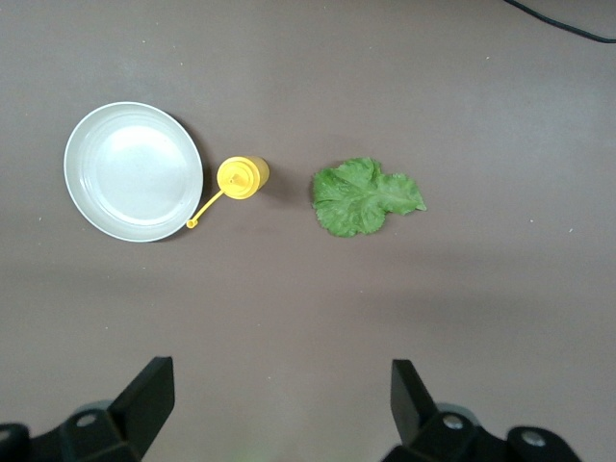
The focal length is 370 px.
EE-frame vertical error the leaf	2.6 in up
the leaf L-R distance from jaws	3.1 in right
